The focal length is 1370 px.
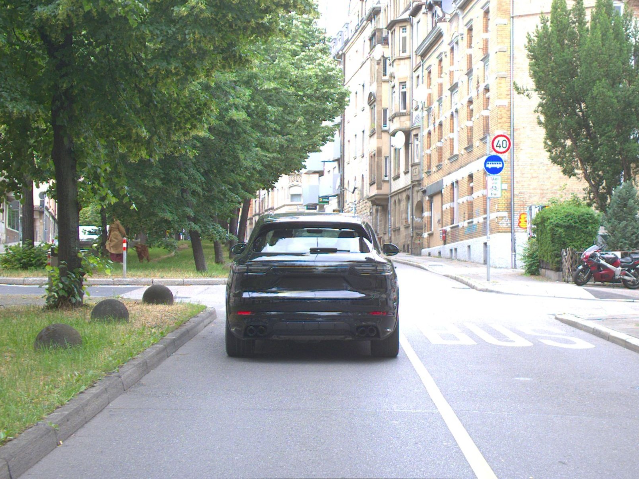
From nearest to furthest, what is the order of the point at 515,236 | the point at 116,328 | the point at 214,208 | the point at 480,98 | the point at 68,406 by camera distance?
the point at 68,406 < the point at 116,328 < the point at 214,208 < the point at 515,236 < the point at 480,98

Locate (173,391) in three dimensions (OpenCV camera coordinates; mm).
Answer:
(-1330, 1383, 12541)

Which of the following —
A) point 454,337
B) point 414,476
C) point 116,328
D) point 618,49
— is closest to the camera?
point 414,476

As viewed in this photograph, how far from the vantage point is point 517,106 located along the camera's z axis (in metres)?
53.1

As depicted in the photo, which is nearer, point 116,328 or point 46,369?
point 46,369

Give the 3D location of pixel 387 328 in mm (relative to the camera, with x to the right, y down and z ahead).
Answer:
(722, 938, 14525)

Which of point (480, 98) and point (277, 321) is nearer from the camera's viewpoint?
point (277, 321)

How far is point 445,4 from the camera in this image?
6814 centimetres

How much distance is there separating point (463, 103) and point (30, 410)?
5577cm

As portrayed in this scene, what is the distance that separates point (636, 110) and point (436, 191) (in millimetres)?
31580

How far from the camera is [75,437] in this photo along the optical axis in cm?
958

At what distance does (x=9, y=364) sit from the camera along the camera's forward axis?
12639mm

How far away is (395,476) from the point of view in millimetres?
8359

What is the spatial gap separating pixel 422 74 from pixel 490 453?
226 ft

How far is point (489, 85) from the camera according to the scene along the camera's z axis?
5748 cm

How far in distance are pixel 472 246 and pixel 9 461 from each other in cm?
5400

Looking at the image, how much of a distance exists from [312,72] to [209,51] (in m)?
26.2

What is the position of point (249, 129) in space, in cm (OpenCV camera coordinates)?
(-194, -301, 3766)

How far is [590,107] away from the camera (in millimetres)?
43015

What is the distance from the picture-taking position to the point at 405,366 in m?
15.0

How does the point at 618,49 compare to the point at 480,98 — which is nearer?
the point at 618,49

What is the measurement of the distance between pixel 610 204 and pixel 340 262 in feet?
97.4

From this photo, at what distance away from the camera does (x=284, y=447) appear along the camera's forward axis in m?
9.29
